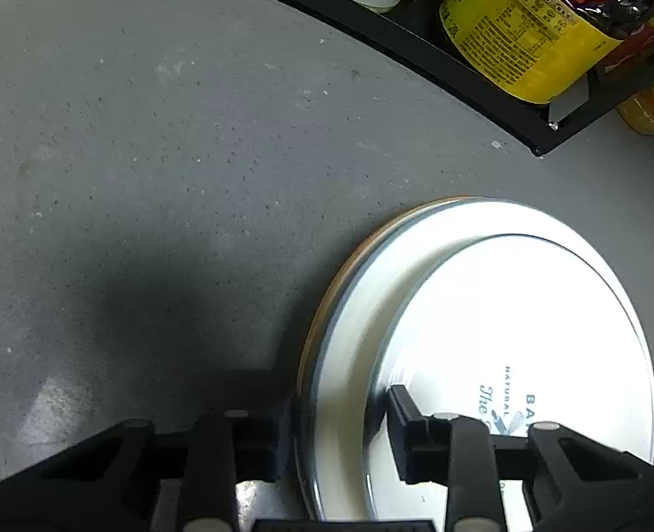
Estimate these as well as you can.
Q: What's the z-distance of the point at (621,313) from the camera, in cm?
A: 18.4 cm
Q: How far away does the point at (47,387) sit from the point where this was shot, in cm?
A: 13.7 cm
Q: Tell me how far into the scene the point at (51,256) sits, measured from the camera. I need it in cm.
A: 15.1 cm
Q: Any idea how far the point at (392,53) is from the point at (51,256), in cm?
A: 21.1 cm
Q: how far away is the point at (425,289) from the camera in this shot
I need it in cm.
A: 16.3 cm
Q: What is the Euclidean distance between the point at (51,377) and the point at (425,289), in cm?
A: 13.7 cm
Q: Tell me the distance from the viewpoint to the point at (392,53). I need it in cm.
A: 25.3 cm
